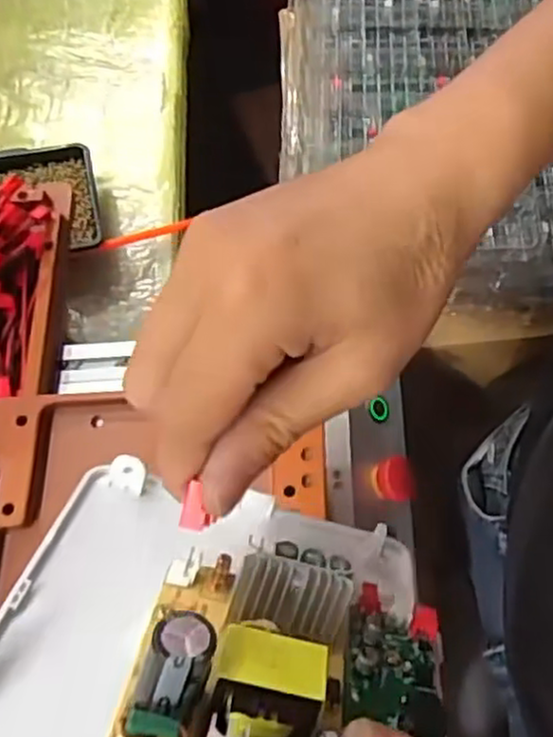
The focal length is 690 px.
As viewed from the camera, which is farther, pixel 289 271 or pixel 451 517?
pixel 451 517

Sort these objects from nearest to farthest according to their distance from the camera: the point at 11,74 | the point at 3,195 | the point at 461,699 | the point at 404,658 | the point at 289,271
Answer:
the point at 289,271 → the point at 404,658 → the point at 3,195 → the point at 11,74 → the point at 461,699

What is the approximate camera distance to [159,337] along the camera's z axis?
210mm

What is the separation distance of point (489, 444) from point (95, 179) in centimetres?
46.9

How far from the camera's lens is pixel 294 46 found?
547mm

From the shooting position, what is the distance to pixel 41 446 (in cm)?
45.0

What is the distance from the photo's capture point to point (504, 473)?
53.4cm

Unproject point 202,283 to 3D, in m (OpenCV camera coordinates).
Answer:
(-0.020, -0.025, 0.198)

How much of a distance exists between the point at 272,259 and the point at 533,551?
221 millimetres

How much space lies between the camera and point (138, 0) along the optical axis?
0.79 meters

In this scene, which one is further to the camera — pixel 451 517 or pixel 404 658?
pixel 451 517

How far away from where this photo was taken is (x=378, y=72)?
551 mm

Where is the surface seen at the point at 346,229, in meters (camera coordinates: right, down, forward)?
(0.021, -0.043, 0.205)

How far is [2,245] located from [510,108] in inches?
14.78

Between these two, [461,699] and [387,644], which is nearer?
[387,644]

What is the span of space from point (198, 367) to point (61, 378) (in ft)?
1.14

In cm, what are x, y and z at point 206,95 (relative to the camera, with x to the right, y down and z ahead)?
(-14.8, -59.3, 145.0)

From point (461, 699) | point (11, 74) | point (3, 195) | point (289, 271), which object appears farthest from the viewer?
point (461, 699)

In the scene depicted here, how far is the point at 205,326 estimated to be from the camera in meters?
0.20

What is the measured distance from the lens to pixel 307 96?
0.56 metres

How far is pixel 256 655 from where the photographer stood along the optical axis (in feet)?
0.65

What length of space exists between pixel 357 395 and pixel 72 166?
1.849ft

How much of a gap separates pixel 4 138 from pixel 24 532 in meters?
0.50
